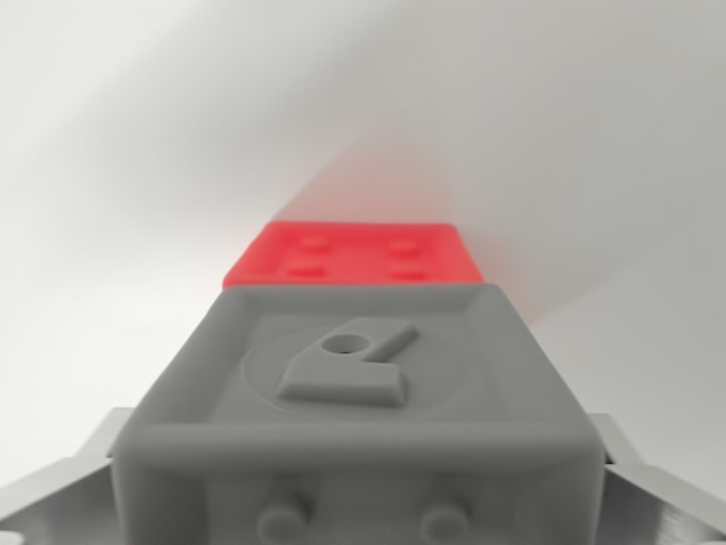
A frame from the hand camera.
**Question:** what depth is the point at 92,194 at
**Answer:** 164 millimeters.

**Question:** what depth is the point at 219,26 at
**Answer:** 151 millimeters.

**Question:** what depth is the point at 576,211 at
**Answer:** 164 millimeters.

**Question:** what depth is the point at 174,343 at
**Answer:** 178 millimeters.

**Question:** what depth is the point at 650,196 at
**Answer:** 162 millimeters.

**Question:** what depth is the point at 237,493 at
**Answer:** 70 millimeters.

